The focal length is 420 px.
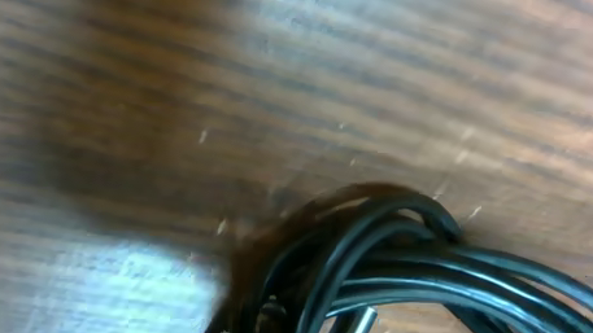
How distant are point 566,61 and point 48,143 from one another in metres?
0.114

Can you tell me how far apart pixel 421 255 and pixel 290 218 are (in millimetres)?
33

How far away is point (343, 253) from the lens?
0.098m

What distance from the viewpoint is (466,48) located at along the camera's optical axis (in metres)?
0.095

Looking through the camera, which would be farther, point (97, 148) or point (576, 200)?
point (576, 200)

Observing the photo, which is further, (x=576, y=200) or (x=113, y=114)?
(x=576, y=200)

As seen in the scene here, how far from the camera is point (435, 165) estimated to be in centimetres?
10.4

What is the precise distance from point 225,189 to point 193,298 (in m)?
0.031

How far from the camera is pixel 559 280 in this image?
11.8cm

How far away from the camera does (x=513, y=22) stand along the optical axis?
9.5cm

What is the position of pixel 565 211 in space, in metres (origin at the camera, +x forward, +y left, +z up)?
(0.118, -0.071, -0.012)

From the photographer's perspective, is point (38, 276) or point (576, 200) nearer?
point (38, 276)

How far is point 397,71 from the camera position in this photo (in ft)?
0.305

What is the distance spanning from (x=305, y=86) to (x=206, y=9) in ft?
0.082

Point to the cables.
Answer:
(448,268)

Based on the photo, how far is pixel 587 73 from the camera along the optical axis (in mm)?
104

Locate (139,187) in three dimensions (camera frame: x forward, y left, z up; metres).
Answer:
(0.089, 0.034, -0.005)

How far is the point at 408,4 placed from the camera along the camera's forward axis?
8.8 centimetres
